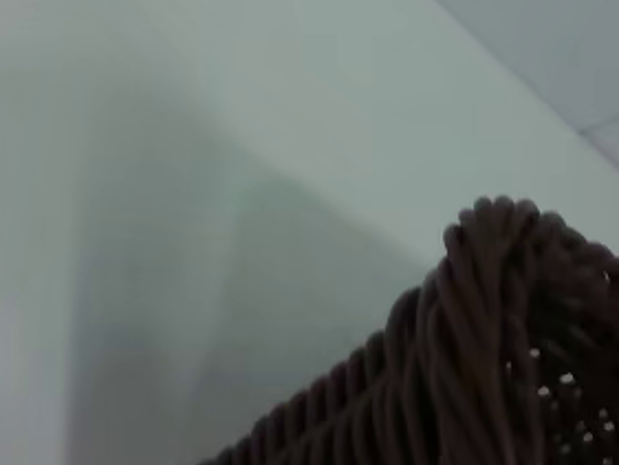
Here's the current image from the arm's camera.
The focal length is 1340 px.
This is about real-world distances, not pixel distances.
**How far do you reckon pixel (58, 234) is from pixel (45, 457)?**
5.2 centimetres

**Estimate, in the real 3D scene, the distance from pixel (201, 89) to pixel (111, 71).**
3.9 centimetres

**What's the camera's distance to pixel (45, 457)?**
26.3 centimetres

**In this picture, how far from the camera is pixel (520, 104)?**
57.4 centimetres

